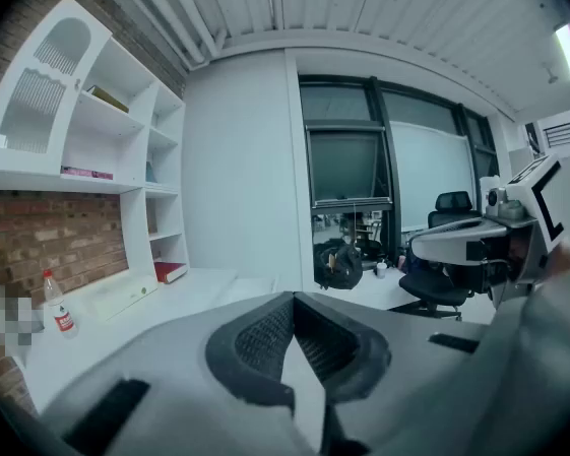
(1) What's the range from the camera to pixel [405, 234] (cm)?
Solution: Its depth is about 138.9 centimetres.
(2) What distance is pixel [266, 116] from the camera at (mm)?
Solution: Roughly 1071 millimetres.
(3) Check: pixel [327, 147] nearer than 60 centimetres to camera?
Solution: No.
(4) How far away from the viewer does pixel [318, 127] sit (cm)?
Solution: Its depth is about 130.8 centimetres.
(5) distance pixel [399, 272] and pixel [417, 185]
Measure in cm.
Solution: Just about 100.2 centimetres.
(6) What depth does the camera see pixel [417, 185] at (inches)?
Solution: The depth is 53.6 inches.
